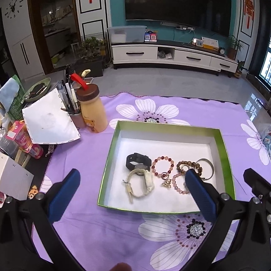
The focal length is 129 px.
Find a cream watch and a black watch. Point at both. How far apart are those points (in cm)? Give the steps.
Cream watch: at (142, 186), depth ≈ 28.5 cm
Black watch: at (138, 161), depth ≈ 25.6 cm
Gap in the image plane ≈ 6.8 cm
Depth gap = 28.5 − 25.6 = 2.9 cm
Total distance = √(gap in the image plane² + depth gap²) = √(6.8² + 2.9²) = 7.4 cm
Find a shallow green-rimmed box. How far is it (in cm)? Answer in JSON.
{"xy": [165, 126], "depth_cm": 31.1}
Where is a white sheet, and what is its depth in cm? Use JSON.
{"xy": [48, 123], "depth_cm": 33.0}
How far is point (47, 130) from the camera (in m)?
0.313
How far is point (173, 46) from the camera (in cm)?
136.8
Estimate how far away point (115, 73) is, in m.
1.632
